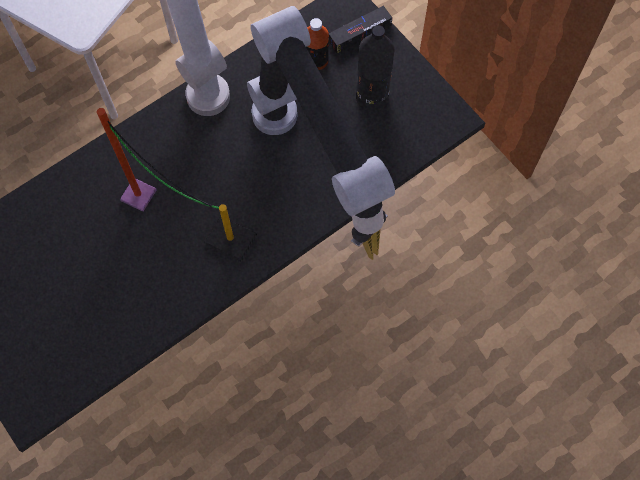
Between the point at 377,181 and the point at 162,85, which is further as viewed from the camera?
the point at 162,85

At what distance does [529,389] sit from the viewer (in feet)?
9.87

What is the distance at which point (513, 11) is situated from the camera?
271.7cm

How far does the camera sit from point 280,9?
3.55 m

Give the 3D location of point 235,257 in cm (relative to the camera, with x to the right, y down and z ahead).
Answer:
(-21.2, 4.4, 232.4)

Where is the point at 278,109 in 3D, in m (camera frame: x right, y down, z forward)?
(-0.107, -0.337, 2.391)

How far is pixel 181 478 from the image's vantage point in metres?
2.91

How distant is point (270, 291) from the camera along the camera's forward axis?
10.284ft

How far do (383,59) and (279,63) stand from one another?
37.7cm

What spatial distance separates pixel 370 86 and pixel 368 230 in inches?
20.42

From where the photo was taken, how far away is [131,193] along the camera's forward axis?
7.836 feet

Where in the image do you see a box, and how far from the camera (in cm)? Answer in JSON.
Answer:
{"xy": [359, 29], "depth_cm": 254.2}

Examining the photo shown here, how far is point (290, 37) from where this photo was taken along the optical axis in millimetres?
1975

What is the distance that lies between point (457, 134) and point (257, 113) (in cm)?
53.4

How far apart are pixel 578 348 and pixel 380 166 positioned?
1.46 meters

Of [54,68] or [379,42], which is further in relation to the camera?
[54,68]

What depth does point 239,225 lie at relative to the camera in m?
2.35

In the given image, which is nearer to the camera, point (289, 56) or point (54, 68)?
point (289, 56)
